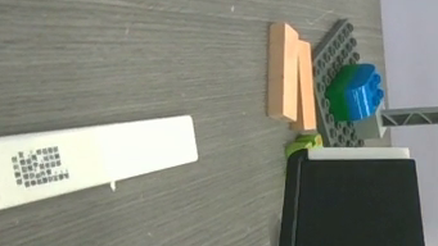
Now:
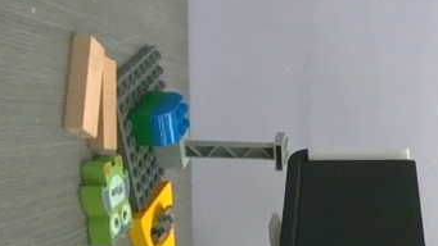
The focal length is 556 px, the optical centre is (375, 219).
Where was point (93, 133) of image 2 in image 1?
[293, 117]
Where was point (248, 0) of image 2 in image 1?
out of view
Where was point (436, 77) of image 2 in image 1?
out of view
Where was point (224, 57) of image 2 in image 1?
[416, 16]
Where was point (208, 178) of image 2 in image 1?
[407, 142]
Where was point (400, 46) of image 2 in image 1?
out of view
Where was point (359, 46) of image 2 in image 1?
out of view
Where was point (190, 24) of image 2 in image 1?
out of view
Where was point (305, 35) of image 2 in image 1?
out of view
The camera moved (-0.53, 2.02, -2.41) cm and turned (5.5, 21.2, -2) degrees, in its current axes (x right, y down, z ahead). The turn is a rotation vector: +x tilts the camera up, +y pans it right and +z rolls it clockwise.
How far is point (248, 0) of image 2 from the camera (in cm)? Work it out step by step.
Same point in image 1: out of view, so can't triangulate
Estimated depth ≈ 75.8 cm
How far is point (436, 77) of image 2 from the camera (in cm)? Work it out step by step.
Same point in image 1: out of view, so can't triangulate
Estimated depth ≈ 79.3 cm
